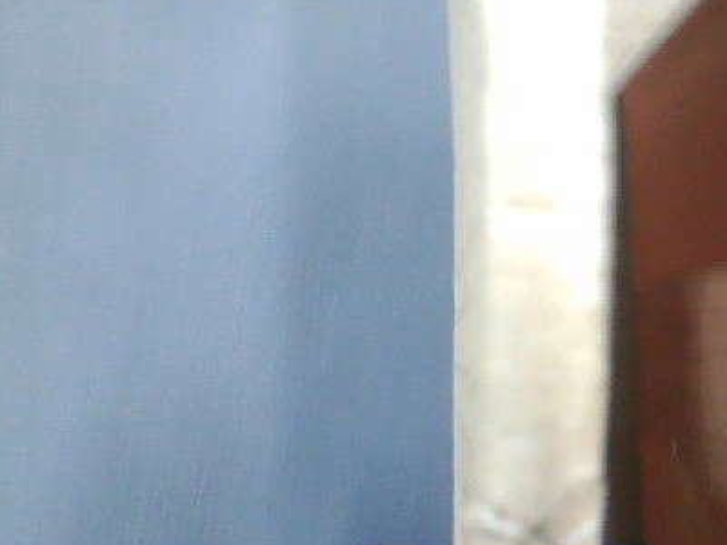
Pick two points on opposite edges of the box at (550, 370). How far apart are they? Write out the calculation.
True size: about 1.6 cm
Endpoints: (456, 370), (606, 370)
Apparent size = 606 - 456 = 150 px
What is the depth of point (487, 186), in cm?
8.6
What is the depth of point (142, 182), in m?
0.399
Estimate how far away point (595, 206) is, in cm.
8.5
